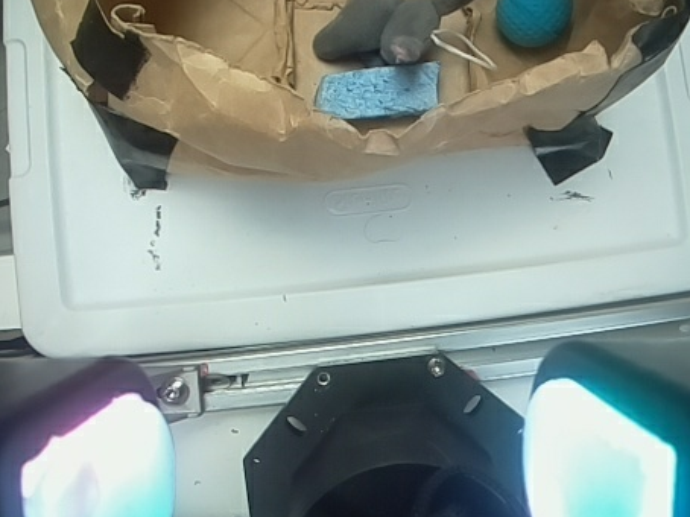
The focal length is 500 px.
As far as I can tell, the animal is 260 mm from the camera.
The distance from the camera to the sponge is 269 mm.
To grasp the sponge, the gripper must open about 29 mm.
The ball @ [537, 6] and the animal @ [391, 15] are 77 mm apart.
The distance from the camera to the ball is 258 mm.
